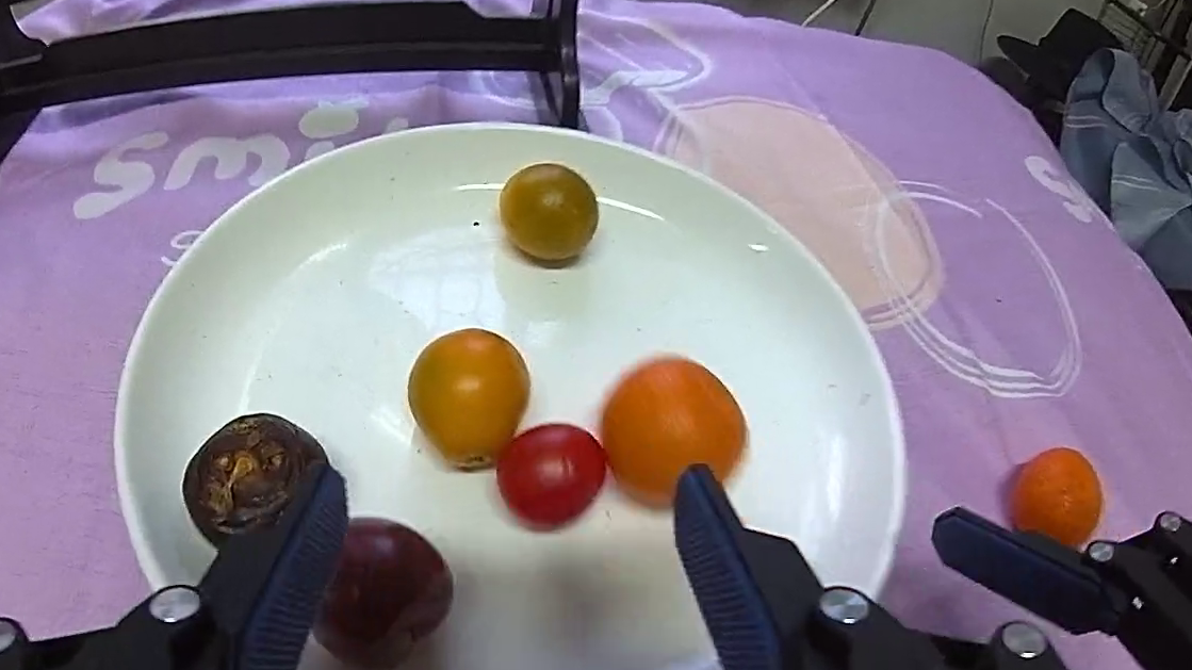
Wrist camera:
### The red tomato near (550, 476): how wide? Report lengths in mm.
31 mm

### Compute the depth of the dark red fruit near (390, 591) in camera coordinates. Report lengths in mm.
141 mm

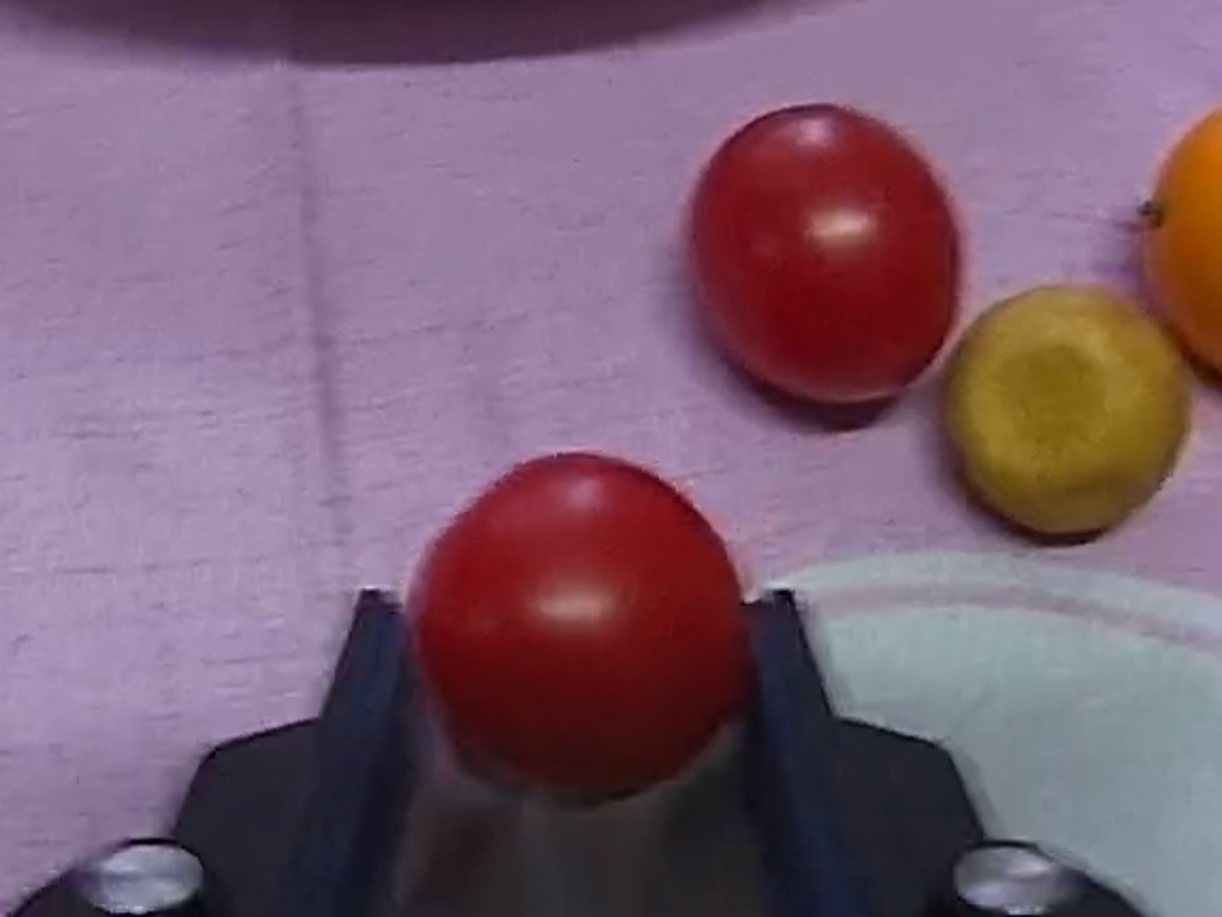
### Compute the depth of the red tomato near (572, 606) in camera coordinates. Report lengths in mm.
106 mm

